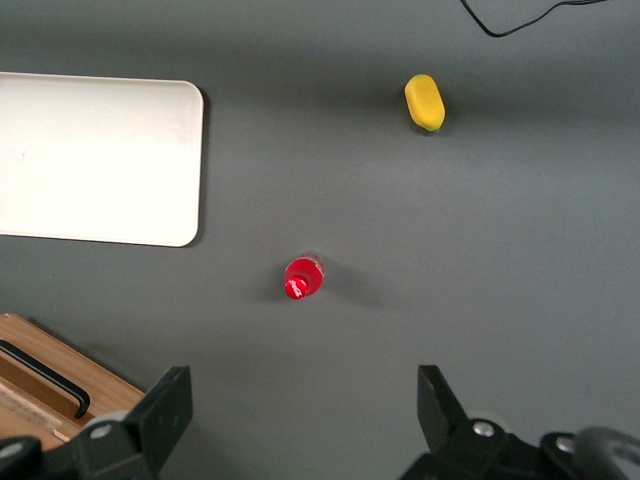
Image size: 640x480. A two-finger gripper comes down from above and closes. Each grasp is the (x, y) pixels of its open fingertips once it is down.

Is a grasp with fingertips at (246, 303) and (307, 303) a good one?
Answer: No

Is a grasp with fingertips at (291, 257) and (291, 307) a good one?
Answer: Yes

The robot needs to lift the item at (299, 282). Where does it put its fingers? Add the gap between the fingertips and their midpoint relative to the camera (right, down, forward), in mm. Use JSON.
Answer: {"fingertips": [[271, 282], [332, 280]], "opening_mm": 76, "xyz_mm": [-29, 51, 481]}

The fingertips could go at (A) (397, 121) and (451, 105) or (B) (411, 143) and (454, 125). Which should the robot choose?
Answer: A

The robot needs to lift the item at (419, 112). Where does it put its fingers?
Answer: [[395, 116], [449, 95]]

